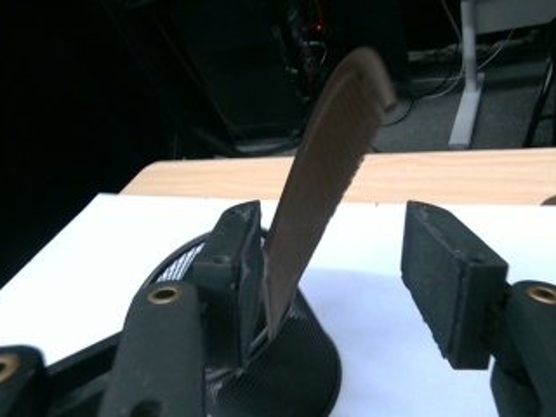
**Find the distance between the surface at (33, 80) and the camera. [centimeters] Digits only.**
115.4

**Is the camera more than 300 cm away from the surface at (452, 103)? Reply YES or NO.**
NO

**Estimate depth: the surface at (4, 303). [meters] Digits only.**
0.424

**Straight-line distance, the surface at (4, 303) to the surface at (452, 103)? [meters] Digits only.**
1.583

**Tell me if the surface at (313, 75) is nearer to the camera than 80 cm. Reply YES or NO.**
NO

